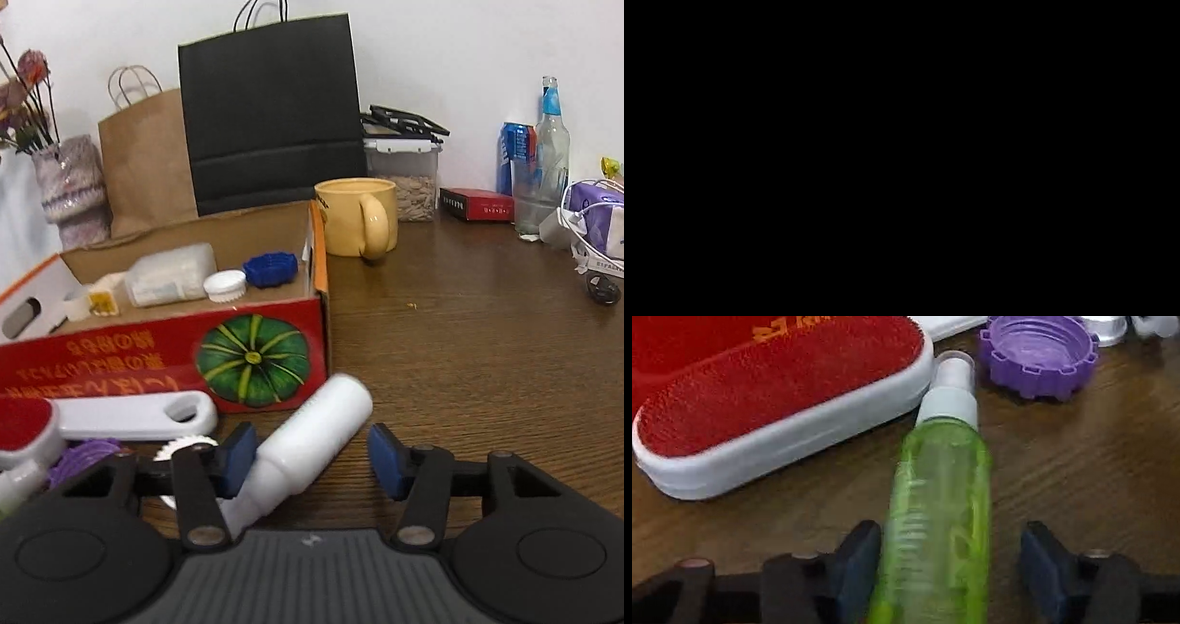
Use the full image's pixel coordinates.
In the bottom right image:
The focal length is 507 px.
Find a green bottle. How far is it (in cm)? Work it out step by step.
Pixel: (938, 525)
Opposite edges: (889, 509), (991, 513)
Span in the image = √((991 - 889)² + (513 - 509)²) = 102 px
True span ≈ 2.9 cm
Distance from the camera = focal length × true span / span in the image = 507 × 2.9 / 102 = 14.4 cm
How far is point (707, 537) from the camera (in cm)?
16.9
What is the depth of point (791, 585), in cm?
8.9
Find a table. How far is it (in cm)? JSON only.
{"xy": [1158, 444], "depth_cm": 20.8}
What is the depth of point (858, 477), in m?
0.192
